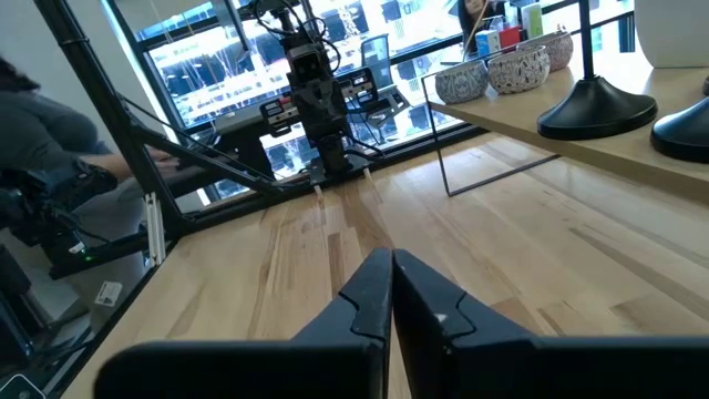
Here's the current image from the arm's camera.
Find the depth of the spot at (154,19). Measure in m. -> 3.541
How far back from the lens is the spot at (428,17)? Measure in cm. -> 352.2
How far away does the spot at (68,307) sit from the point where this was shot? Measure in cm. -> 282.5
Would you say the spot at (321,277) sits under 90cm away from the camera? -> yes
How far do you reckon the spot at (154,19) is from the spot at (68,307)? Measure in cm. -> 277.6
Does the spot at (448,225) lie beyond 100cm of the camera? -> no
